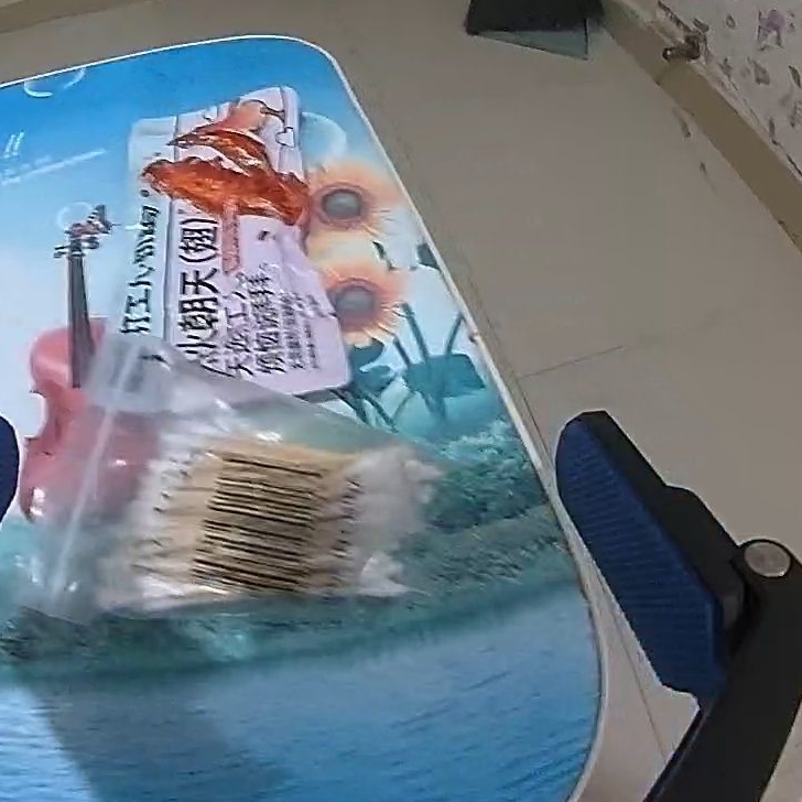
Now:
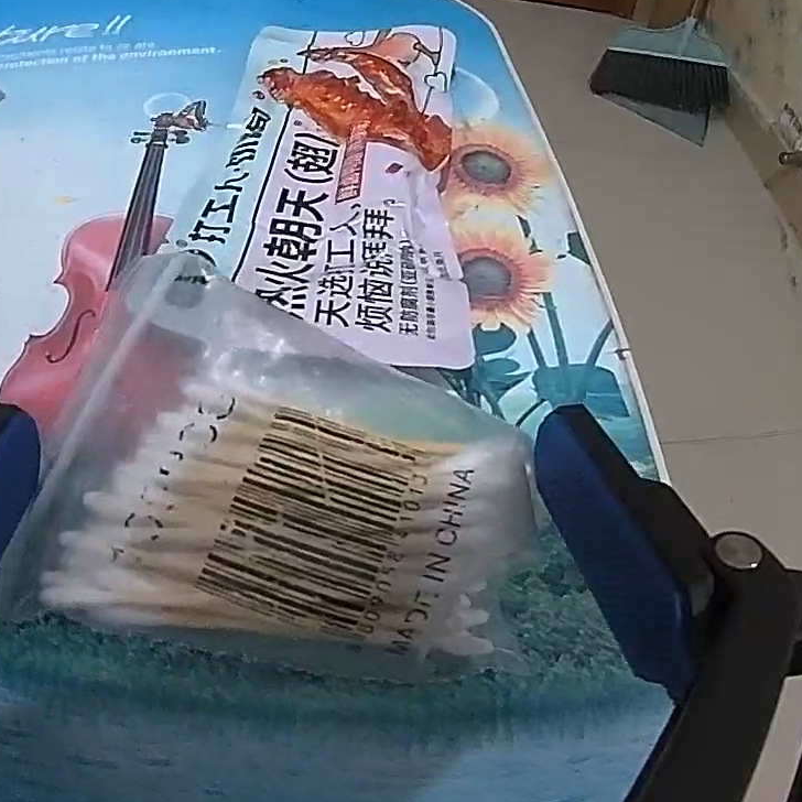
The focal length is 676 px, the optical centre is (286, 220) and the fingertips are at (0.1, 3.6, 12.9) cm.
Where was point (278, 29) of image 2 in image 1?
[147, 122]
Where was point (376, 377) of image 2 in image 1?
[285, 410]
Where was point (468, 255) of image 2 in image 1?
[337, 288]
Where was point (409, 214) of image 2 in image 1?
[282, 271]
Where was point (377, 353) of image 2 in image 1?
[281, 388]
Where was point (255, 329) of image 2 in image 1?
[193, 396]
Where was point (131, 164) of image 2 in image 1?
[60, 278]
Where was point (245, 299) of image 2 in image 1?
[177, 372]
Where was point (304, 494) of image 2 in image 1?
[248, 510]
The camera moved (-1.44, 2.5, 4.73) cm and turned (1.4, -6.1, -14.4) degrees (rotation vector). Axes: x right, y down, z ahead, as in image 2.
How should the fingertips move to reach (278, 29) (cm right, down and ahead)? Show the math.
In image 1: (147, 122)
Lens distortion: small
Without the rotation = (147, 122) rotated by (-1.4, 6.1, 14.4) degrees = (246, 118)
Shift in y = 118 − 29 = 89 px
Pixels from centre = 118 − 220 = -102 px
Depth = (focal length × move down − pixels from centre × move ahead) / shift = (676 × 2.5 − (-102) × 4.73) / 89 = (1690 − (-482.46)) / 89 = 2172.46 / 89 = 24.4 cm
Right of the camera ≈ -0.3 cm
Down from the camera ≈ -7.1 cm
Offset = (right, down, depth) − fingertips = (-0.3, -7.1, 24.4) − (0.1, 3.6, 12.9) = (-0.4, -10.7, 11.5) cm
If I closed now, would that point be between the fingertips? no
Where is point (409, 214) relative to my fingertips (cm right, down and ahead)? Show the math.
In image 1: (282, 271)
Lens distortion: small
Without the rotation = (282, 271) rotated by (-1.4, 6.1, 14.4) degrees = (339, 294)
Shift in y = 294 − 214 = 80 px
Pixels from centre = 294 − 220 = 74 px
Depth = (focal length × move down − pixels from centre × move ahead) / shift = (676 × 2.5 − 74 × 4.73) / 80 = (1690 − 350.02) / 80 = 1339.98 / 80 = 16.7 cm
Right of the camera = (x − centre x) × depth / focal length = (409 − 286) × 16.7 / 676 = 3.0 cm
Down from the camera = (y − centre y) × depth / focal length = (214 − 220) × 16.7 / 676 = -0.1 cm
Offset = (right, down, depth) − fingertips = (3.0, -0.1, 16.7) − (0.1, 3.6, 12.9) = (2.9, -3.7, 3.8) cm
If I closed now, would that point be between the fingertips? no
